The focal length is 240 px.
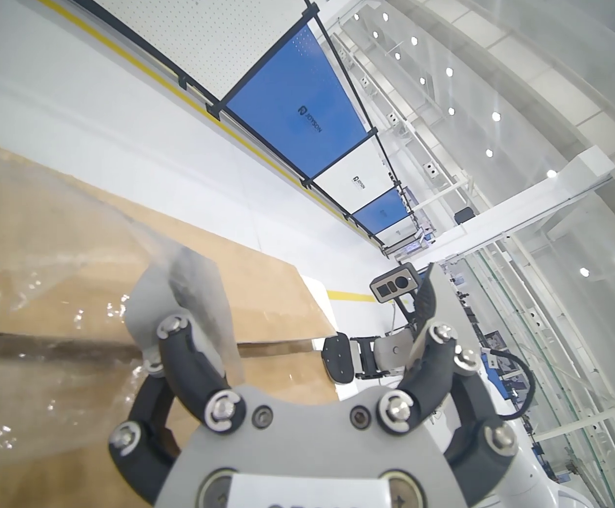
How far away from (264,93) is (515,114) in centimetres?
517.4

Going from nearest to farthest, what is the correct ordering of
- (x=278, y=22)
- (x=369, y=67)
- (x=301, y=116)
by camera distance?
(x=278, y=22), (x=301, y=116), (x=369, y=67)

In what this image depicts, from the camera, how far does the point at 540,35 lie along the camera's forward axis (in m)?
3.25

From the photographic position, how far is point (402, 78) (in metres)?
5.91

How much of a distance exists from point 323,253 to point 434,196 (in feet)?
15.79

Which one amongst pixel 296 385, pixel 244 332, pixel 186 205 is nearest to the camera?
pixel 244 332

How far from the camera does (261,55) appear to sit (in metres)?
1.83

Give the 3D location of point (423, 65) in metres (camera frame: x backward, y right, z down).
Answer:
(-5.575, 2.920, -4.780)

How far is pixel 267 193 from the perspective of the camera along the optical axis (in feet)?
7.27

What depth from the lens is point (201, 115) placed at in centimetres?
189.5

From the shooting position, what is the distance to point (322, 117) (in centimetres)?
250.7

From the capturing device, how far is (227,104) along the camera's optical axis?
2.07 metres

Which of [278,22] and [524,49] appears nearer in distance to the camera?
[278,22]

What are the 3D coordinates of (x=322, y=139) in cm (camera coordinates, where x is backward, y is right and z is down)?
(-276.5, 18.4, -136.3)

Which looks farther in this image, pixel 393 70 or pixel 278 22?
pixel 393 70

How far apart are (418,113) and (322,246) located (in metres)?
5.66

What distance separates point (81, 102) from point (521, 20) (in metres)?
6.31

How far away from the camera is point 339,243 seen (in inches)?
132.48

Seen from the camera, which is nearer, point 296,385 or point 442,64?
point 296,385

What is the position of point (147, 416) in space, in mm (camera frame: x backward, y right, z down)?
(-70, -50, 51)

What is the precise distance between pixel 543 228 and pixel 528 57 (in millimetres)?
3937

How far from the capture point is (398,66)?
585.7 cm

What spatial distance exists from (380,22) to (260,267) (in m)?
8.12
